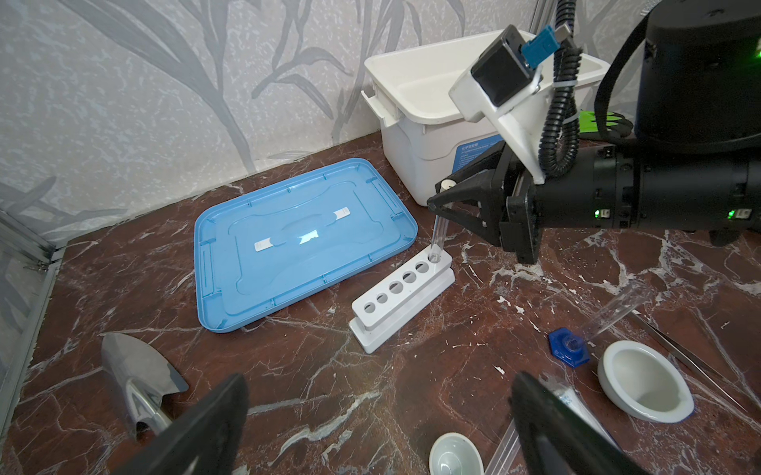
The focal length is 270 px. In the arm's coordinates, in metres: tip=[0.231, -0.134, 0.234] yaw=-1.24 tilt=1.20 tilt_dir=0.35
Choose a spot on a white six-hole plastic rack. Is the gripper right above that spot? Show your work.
White six-hole plastic rack: pixel (397, 302)
Going straight down, the gripper lands at: (388, 458)
Error right in the picture ≈ 0.017 m
Error up in the picture ≈ 0.133 m
Picture right, in the arm's axes = (cos(yaw), sin(yaw)) = (cos(-1.24), sin(-1.24)) = (0.325, -0.946)
Picture up, in the arm's axes = (-sin(yaw), cos(yaw)) = (0.946, 0.325)
Move = error right · picture right + error up · picture up = 0.017 · (0.325, -0.946) + 0.133 · (0.946, 0.325) = (0.131, 0.027) m
New position = tip + move = (0.231, -0.134) + (0.131, 0.027) = (0.362, -0.107) m
Distance to move = √(0.131² + 0.027²) = 0.134 m
Lined up (within 0.02 m)? 0.134 ≥ 0.02, so no
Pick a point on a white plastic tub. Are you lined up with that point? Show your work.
White plastic tub: pixel (415, 135)
Going straight down, the gripper lands at: (388, 458)
Error right in the picture ≈ 0.053 m
Error up in the picture ≈ 0.327 m
Picture right, in the arm's axes = (cos(yaw), sin(yaw)) = (cos(-1.24), sin(-1.24)) = (0.325, -0.946)
Picture up, in the arm's axes = (-sin(yaw), cos(yaw)) = (0.946, 0.325)
Move = error right · picture right + error up · picture up = 0.053 · (0.325, -0.946) + 0.327 · (0.946, 0.325) = (0.327, 0.056) m
New position = tip + move = (0.231, -0.134) + (0.327, 0.056) = (0.558, -0.078) m
Distance to move = √(0.327² + 0.056²) = 0.332 m
Lined up (within 0.02 m)? 0.332 ≥ 0.02, so no
